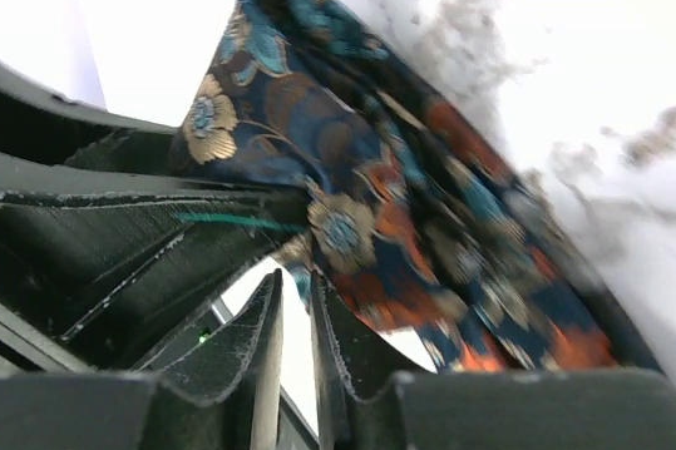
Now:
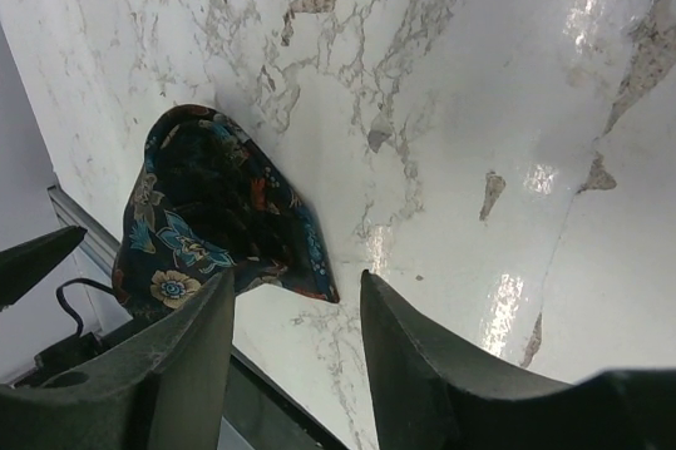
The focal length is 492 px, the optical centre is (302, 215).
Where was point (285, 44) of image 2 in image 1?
[630, 161]
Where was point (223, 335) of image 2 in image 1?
on the gripper
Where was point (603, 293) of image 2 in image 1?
out of view
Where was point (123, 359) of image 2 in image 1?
on the gripper
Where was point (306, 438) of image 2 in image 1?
out of view
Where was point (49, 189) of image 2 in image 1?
hidden
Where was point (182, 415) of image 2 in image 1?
on the gripper
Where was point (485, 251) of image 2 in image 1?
out of view
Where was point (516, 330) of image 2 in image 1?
out of view
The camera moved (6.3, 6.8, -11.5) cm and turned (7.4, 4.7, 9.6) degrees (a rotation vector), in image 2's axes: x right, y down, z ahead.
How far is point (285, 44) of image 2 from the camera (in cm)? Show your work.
Match in image 1: (630, 161)
Lens distortion: small
Without the rotation = (630, 161) rotated by (-7.4, -4.7, -9.6) degrees = (564, 178)
Parallax in x = 564 − 285 = 279 px
Pixels from centre = 564 − 302 = 262 px
Depth = (focal length × move right − pixels from centre × move ahead) ÷ parallax = (492 × 6.3 − 262 × (-11.5)) ÷ 279 = (3099.6 − (-3013)) ÷ 279 = 6112.6 ÷ 279 = 21.9 cm
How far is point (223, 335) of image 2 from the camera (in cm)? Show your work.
Match in image 1: it moves with the camera, so can't triangulate
Depth ≈ 13.1 cm
